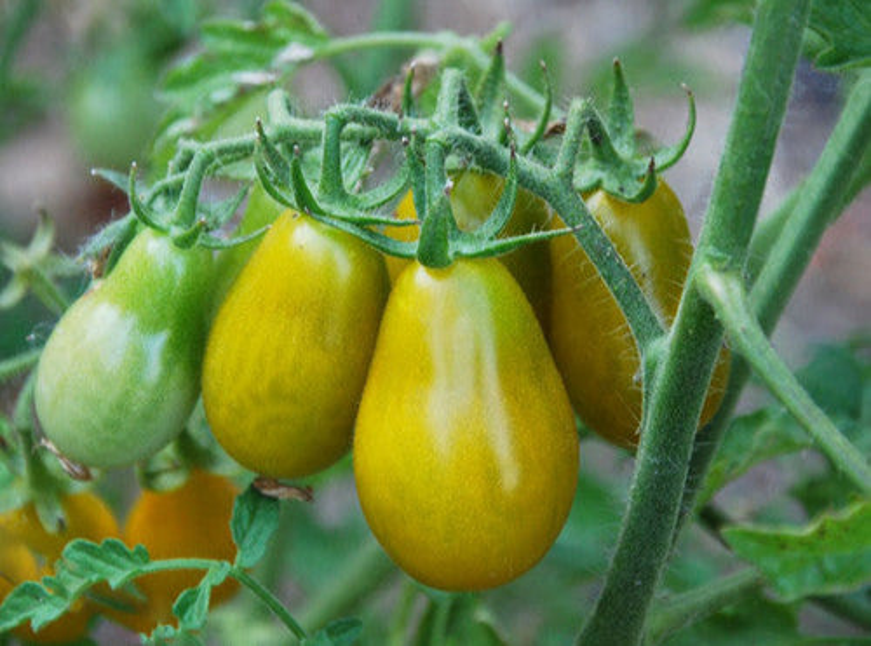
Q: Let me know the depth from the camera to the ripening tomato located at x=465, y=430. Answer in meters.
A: Close to 0.298 meters.
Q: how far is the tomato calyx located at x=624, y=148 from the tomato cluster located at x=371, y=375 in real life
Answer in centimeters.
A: I'd say 6.1 centimeters.
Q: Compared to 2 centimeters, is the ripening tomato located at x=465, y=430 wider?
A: yes
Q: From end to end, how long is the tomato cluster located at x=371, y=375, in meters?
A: Best guess, 0.109 meters.
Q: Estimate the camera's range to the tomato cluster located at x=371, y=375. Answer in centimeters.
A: The tomato cluster located at x=371, y=375 sits about 30.7 centimeters away.
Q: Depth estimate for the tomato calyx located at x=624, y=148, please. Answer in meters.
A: Estimated at 0.331 meters.
